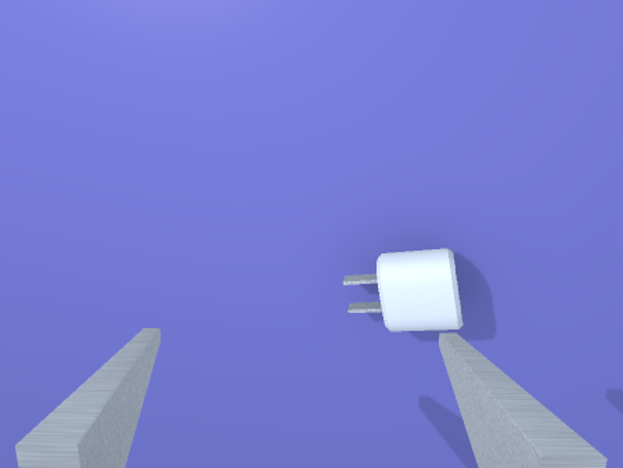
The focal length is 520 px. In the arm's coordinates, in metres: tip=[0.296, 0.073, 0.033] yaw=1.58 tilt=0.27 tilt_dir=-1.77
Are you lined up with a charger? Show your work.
Charger: at (414, 291)
Going straight down, the gripper lands at: (347, 232)
Gap right in the picture ≈ 0.030 m
Gap up in the picture ≈ -0.014 m
Picture right, in the arm's axes = (cos(yaw), sin(yaw)) = (cos(1.58), sin(1.58)) = (-0.009, 1.000)
Picture up, in the arm's axes = (-sin(yaw), cos(yaw)) = (-1.000, -0.009)
Move = gap right × picture right + gap up × picture up = 0.030 × (-0.009, 1.000) + (-0.014) × (-1.000, -0.009) = (0.014, 0.030) m
New position = tip + move = (0.296, 0.073) + (0.014, 0.030) = (0.310, 0.103) m
Distance to move = √(0.014² + 0.030²) = 0.033 m
Lined up (within 0.02 m)? 0.033 ≥ 0.02, so no
